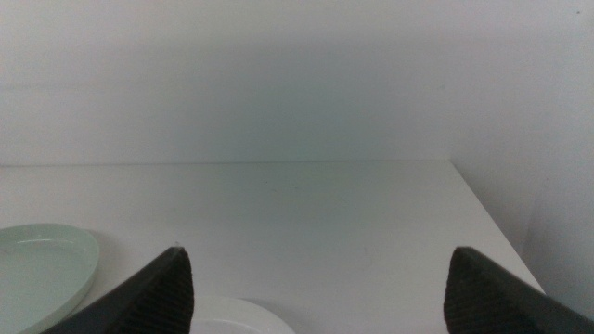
The depth of the spot at pixel (198,54) minus the depth of the green bowl at (42,269) comes out to 17.8 cm.
As far as I can tell, the spot at pixel (187,92) is 62.4 cm from the camera.
The camera sees the spot at pixel (44,210) at a depth of 53.4 cm.
Looking through the camera, the spot at pixel (484,311) is about 9.7 cm away.
The distance of the green bowl at (42,269) from the spot at pixel (508,287) is about 45.3 cm.
Of the spot at pixel (508,287) and the spot at pixel (32,119), the more remote from the camera is the spot at pixel (32,119).
